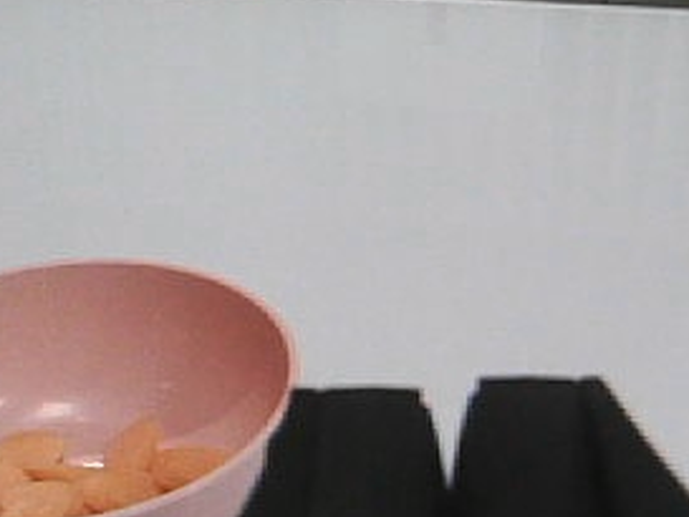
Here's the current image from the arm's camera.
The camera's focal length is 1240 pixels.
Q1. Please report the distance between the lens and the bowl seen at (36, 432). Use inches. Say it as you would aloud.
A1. sixteen inches

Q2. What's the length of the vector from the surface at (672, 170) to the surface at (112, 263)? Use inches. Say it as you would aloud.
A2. thirteen inches

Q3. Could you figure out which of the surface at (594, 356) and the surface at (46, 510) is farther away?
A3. the surface at (594, 356)

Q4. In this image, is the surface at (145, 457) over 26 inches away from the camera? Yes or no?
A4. no

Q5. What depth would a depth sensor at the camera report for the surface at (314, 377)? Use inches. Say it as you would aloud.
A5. eighteen inches

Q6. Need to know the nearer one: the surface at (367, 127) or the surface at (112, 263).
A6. the surface at (112, 263)

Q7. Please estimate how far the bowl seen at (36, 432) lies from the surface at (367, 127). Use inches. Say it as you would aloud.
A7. twelve inches

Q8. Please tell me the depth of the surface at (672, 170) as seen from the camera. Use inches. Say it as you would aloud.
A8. twenty-five inches

